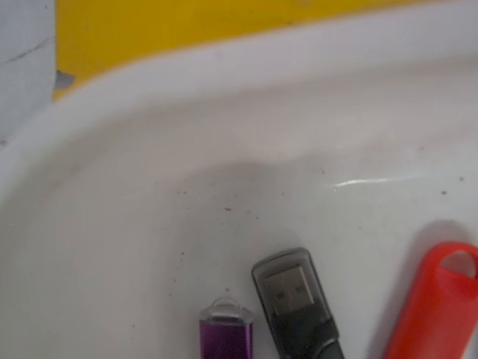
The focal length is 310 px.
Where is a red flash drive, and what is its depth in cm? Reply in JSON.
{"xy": [441, 311], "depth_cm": 8.8}
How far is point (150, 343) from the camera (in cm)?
11.3
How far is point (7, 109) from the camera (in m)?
0.11
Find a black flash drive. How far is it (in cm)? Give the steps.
Pixel: (299, 317)
Opposite edges: (277, 349), (337, 331)
Size in the image = √((337 - 277)² + (349 - 331)²) = 63 px
Physical size ≈ 1.9 cm
Distance from the camera = focal length × physical size / size in the image = 310 × 1.9 / 63 = 9.3 cm
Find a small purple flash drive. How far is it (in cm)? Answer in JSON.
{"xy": [226, 321], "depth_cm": 10.1}
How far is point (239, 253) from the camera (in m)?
0.10
